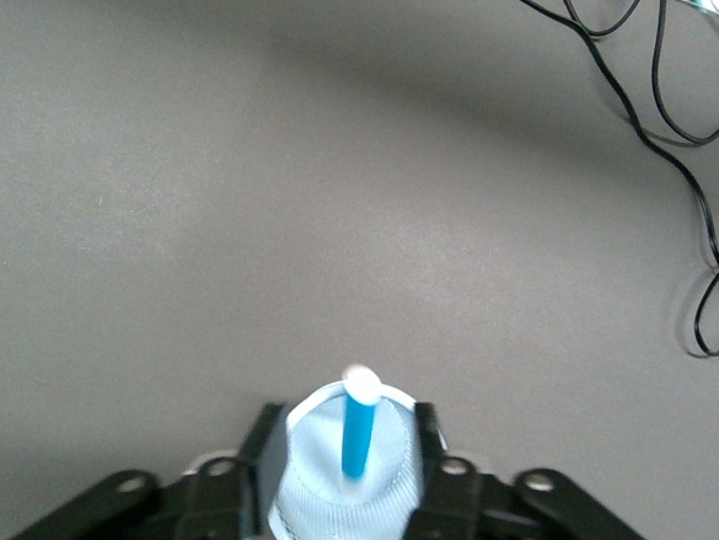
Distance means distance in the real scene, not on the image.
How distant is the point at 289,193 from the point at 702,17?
0.410 meters

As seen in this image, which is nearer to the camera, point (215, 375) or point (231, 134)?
point (215, 375)

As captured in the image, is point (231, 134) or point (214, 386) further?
point (231, 134)

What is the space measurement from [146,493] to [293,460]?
20.0cm

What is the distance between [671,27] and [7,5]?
21.31 inches

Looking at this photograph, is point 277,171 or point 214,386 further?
point 277,171

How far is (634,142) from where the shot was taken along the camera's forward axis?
0.389 m

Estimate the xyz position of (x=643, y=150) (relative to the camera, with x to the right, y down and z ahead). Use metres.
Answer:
(0.237, -0.099, 0.388)

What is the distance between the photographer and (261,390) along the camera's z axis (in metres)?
0.319

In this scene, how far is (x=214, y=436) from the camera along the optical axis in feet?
1.017

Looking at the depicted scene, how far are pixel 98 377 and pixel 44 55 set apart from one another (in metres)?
0.235

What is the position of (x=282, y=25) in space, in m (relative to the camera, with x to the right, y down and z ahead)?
(-0.061, -0.193, 0.373)

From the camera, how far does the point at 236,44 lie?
14.37 inches

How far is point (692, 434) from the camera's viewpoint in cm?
34.5

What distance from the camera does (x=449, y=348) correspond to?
338mm

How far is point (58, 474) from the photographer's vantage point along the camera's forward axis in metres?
0.296

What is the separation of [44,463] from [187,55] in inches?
11.62

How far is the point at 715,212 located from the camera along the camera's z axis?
1.260 feet

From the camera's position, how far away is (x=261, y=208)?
343mm

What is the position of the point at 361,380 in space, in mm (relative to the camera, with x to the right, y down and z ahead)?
(1, 46, 196)

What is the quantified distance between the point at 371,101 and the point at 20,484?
1.141 ft
